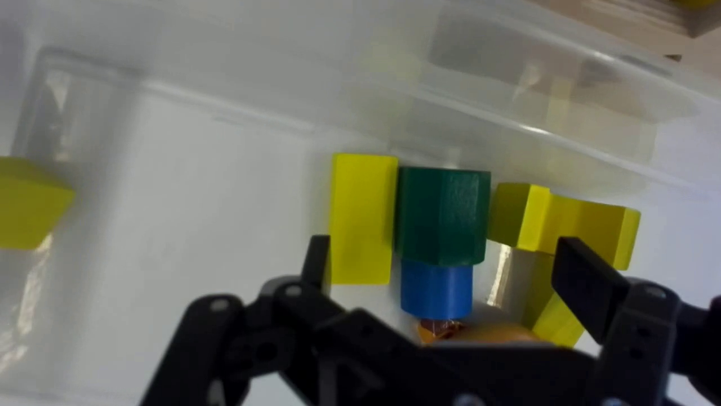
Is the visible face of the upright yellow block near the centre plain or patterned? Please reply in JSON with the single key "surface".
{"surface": "plain"}
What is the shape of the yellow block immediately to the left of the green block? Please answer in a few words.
A rectangular block
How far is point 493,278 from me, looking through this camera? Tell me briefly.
Point 493,278 lies at roughly 8.6 inches from the camera.
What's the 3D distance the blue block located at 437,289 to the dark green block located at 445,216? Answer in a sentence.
The 3D distance between the blue block located at 437,289 and the dark green block located at 445,216 comes to 1.5 inches.
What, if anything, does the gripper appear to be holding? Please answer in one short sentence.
The gripper does not appear to be holding anything, as its fingers are open around several blocks.
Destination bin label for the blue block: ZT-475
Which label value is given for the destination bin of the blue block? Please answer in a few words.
ZT-475
